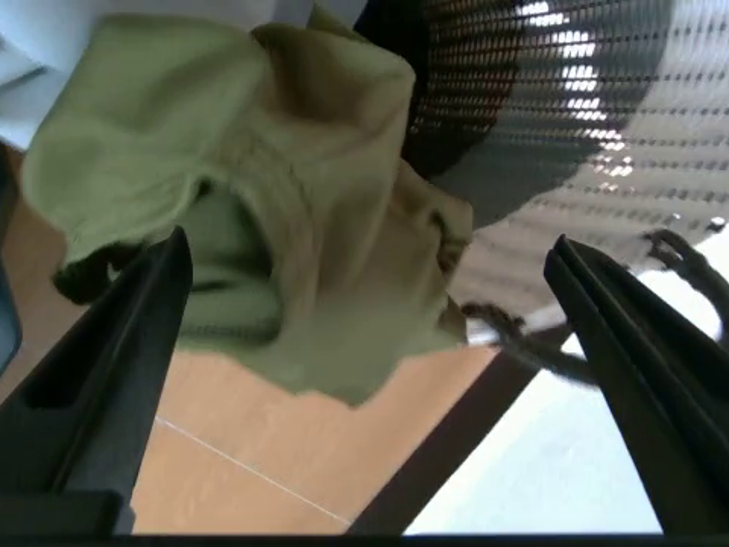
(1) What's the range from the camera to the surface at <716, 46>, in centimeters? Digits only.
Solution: 41.7
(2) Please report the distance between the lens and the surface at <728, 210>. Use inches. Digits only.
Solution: 14.1
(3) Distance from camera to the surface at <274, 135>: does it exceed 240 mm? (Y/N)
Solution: N
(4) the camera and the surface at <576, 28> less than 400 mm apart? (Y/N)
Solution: N
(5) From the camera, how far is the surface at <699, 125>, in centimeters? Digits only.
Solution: 42.2
